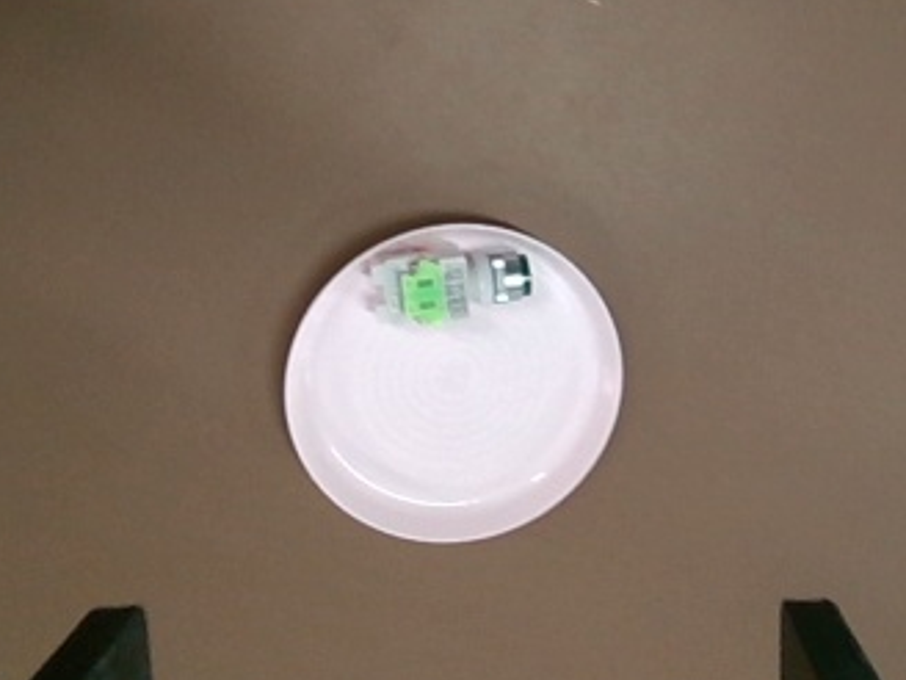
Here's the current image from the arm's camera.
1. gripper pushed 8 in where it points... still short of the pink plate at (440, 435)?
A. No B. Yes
B.
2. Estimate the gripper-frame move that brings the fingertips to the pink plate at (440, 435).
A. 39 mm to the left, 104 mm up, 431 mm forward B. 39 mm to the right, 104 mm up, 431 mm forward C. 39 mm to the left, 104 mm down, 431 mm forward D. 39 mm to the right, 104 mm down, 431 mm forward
C.
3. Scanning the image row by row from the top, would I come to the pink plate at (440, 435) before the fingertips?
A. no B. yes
B.
